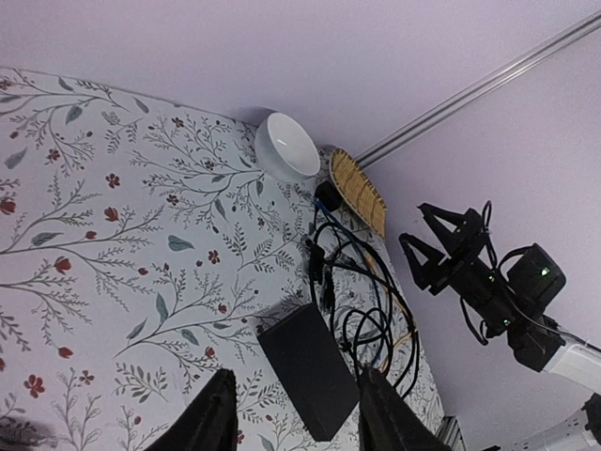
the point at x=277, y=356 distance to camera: 33.9 cm
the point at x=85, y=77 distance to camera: 30.4 cm
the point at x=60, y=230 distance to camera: 23.2 cm
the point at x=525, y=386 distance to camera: 56.8 cm
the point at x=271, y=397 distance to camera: 32.4 cm
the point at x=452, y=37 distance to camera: 45.5 cm
